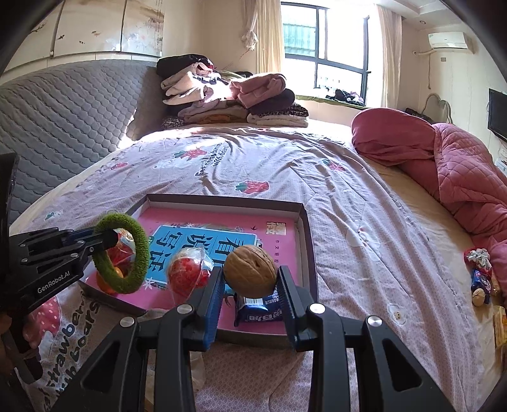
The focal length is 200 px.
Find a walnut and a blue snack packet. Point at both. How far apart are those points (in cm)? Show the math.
Walnut: pixel (249, 268), depth ≈ 10.6 cm
Blue snack packet: pixel (265, 309), depth ≈ 16.7 cm
Gap across the image ≈ 5.7 cm
Depth gap = 16.7 − 10.6 = 6.1 cm
Distance = √(gap across the image² + depth gap²) = √(5.7² + 6.1²) = 8.3 cm
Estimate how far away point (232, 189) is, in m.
0.417
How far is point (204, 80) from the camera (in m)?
1.063
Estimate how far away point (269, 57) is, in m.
1.790
